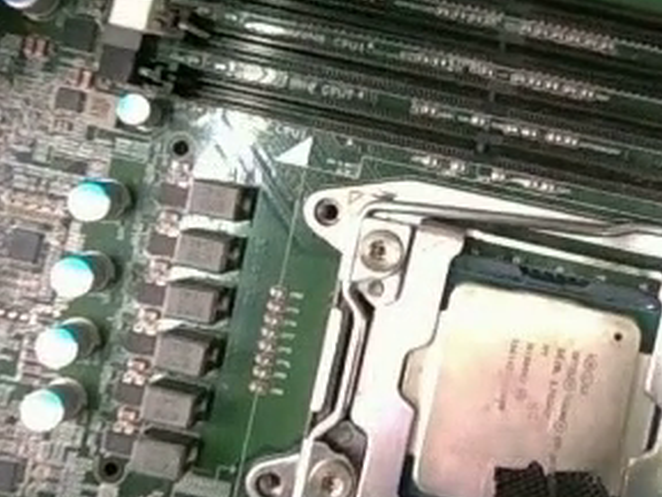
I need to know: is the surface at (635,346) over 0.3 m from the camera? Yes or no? No.
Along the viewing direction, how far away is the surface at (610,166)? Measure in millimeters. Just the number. 176
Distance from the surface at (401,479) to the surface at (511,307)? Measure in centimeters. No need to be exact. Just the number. 4
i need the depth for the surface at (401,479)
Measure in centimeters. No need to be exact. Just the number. 18
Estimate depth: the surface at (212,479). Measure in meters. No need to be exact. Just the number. 0.20
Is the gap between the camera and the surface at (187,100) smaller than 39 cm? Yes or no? Yes.
